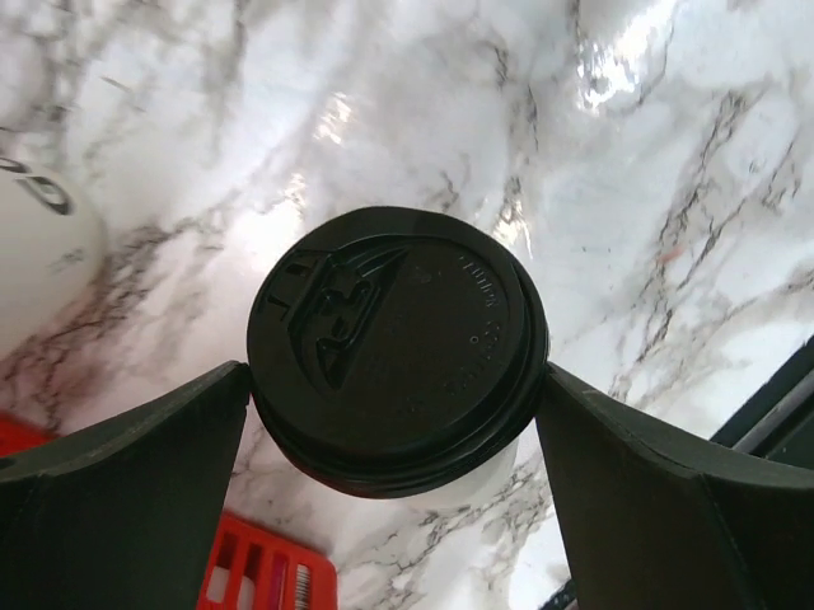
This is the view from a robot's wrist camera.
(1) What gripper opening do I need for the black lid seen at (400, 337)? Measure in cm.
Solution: roughly 8.2 cm
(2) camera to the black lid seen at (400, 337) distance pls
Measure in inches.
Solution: 5.3 in from the camera.
